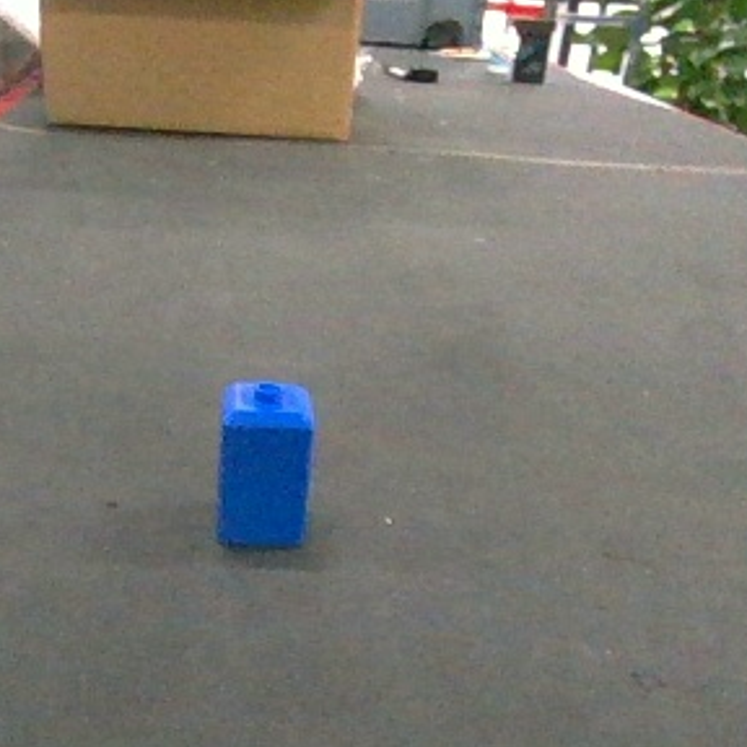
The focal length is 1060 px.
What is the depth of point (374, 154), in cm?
153.0
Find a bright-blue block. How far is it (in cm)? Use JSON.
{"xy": [260, 483], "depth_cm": 52.9}
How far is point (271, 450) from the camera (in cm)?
51.9
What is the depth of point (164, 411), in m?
0.698
